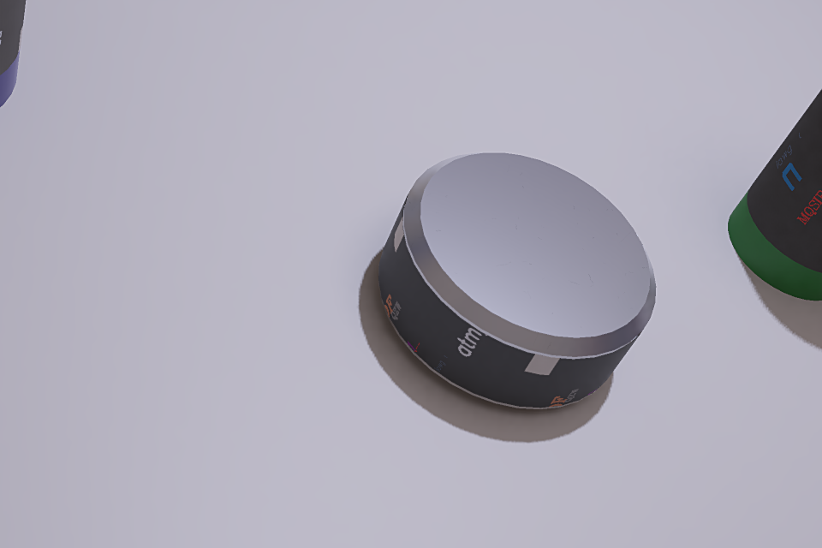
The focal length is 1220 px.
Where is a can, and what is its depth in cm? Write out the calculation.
Pixel: (515, 280)
Opposite edges: (402, 205), (624, 354)
Apparent size = sqrt((624 - 402)^2 + (354 - 205)^2) = 267 px
Actual size ≈ 8.1 cm
Distance = focal length * actual size / apparent size = 1220 * 8.1 / 267 = 37.0 cm
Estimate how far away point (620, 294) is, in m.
0.374
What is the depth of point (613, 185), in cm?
46.8
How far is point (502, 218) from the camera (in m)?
0.380
